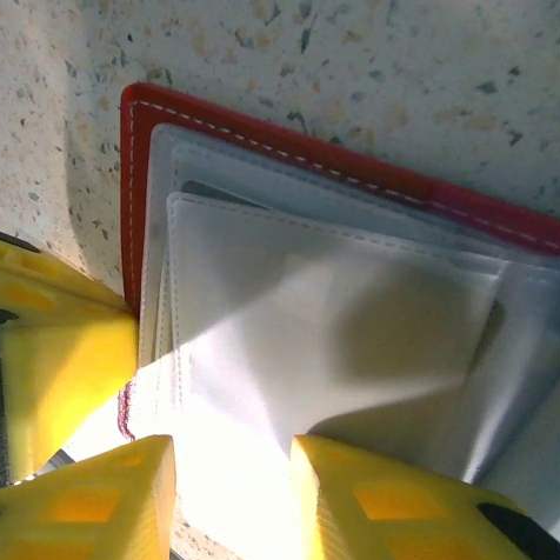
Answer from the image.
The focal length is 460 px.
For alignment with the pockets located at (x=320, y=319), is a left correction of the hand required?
No
